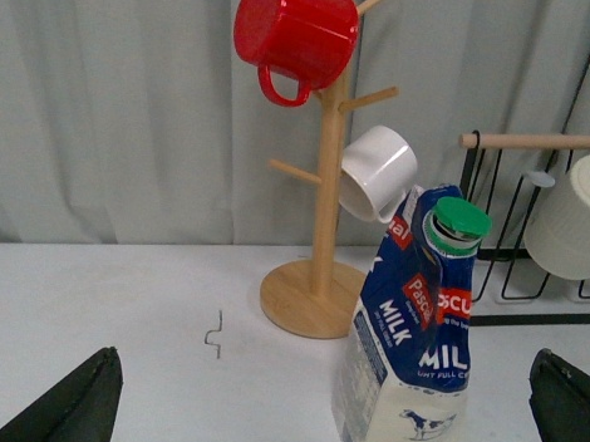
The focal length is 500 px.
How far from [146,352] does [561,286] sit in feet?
1.489

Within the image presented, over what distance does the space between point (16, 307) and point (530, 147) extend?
21.57 inches

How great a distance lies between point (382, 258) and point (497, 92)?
0.291 metres

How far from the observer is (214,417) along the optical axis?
401 mm

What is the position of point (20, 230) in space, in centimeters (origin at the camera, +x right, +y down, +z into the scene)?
(-33.9, 1.1, 60.1)

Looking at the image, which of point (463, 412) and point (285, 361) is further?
point (285, 361)

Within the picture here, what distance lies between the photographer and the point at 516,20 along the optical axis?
1.651 feet

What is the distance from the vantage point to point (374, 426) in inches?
12.83

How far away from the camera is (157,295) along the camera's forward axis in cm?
54.0

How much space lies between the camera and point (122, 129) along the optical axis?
519 millimetres

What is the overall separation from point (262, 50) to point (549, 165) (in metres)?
0.359

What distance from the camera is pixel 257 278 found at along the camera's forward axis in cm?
57.6

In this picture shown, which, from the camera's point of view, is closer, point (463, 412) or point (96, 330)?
point (463, 412)

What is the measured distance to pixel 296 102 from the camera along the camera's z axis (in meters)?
0.390

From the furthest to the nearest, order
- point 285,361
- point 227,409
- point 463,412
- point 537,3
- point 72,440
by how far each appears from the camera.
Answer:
point 537,3 > point 285,361 > point 227,409 > point 463,412 > point 72,440

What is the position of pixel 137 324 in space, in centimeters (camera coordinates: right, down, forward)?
(-16.0, 10.5, 49.7)

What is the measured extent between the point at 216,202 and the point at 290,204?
87 millimetres

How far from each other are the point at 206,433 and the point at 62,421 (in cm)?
34.4

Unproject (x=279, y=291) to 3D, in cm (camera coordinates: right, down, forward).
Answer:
(-1.7, 7.6, 53.1)

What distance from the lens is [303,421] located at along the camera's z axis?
0.401 m

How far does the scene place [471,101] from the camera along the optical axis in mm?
542

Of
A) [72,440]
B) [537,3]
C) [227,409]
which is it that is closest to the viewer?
[72,440]

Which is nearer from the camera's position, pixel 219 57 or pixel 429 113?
pixel 219 57
